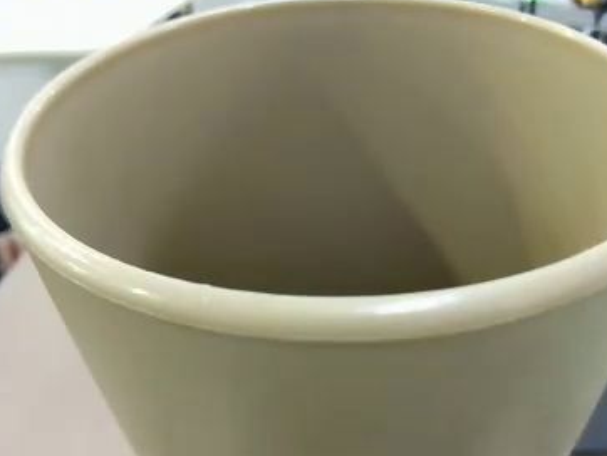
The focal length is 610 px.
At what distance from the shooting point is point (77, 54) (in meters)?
1.047

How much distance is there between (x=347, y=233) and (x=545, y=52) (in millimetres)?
55

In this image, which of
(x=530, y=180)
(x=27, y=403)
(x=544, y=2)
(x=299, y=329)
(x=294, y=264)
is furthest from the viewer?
(x=544, y=2)

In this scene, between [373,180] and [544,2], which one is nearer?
[373,180]

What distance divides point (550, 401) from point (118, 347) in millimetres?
45

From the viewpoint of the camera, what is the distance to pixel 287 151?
11.7 cm

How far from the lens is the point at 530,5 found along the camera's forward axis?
1964 millimetres

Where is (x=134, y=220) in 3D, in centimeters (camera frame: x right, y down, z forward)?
(-2.9, -0.1, 10.1)

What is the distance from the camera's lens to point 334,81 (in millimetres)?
112

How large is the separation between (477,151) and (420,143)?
0.037ft

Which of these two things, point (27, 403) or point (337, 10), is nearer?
point (337, 10)

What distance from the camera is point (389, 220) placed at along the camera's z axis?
0.412ft

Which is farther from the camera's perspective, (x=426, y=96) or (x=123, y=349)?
(x=426, y=96)

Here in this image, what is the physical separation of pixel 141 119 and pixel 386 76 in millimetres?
45

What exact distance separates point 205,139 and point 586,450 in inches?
13.24

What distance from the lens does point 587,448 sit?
0.338 m

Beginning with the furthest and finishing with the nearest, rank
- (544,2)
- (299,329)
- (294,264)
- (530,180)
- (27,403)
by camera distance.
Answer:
(544,2)
(27,403)
(294,264)
(530,180)
(299,329)

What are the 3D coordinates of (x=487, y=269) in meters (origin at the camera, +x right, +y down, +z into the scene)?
(0.037, 0.008, 0.120)

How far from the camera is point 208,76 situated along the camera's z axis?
105 mm

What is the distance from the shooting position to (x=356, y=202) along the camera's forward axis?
0.124m

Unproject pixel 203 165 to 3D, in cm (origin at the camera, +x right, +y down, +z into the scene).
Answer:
(-1.8, -1.2, 11.1)

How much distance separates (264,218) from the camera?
0.123m

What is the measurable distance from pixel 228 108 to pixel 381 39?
31 mm
